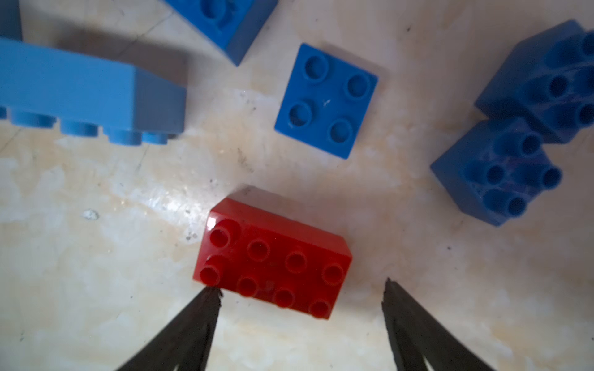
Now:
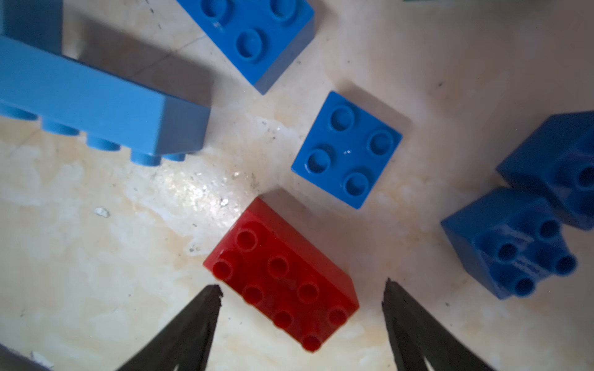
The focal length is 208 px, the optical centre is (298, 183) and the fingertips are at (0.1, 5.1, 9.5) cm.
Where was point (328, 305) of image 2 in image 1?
[321, 267]
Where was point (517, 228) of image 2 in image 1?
[501, 151]
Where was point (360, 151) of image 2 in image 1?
[340, 98]
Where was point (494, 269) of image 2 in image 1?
[487, 196]
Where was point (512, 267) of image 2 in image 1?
[503, 190]
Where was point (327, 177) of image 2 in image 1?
[311, 130]
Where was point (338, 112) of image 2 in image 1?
[312, 61]
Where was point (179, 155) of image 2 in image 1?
[161, 137]
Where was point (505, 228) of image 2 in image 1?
[490, 153]
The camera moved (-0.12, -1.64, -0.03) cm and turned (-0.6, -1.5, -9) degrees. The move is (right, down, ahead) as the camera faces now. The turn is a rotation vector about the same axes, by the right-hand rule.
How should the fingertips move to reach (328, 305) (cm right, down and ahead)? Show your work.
Match in image 1: (321, 267)
Lens distortion: small, but non-square pixels can throw off triangulation
Estimated depth ≈ 8.7 cm
Right of the camera ≈ 1.2 cm
Down from the camera ≈ 4.8 cm
Offset = (right, down, depth) − fingertips = (1.2, 4.8, 8.7) − (0.1, 5.1, 9.5) = (1.1, -0.3, -0.8) cm
Between the fingers? yes
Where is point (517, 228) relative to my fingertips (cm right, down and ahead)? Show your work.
Match in image 1: (501, 151)
Lens distortion: small, but non-square pixels can throw off triangulation
Estimated depth ≈ 8.3 cm
Right of the camera = (x − centre x) × depth / focal length = (517 − 298) × 8.3 / 208 = 8.7 cm
Down from the camera = (y − centre y) × depth / focal length = (228 − 183) × 8.3 / 208 = 1.8 cm
Offset = (right, down, depth) − fingertips = (8.7, 1.8, 8.3) − (0.1, 5.1, 9.5) = (8.6, -3.3, -1.2) cm
Between the fingers? no
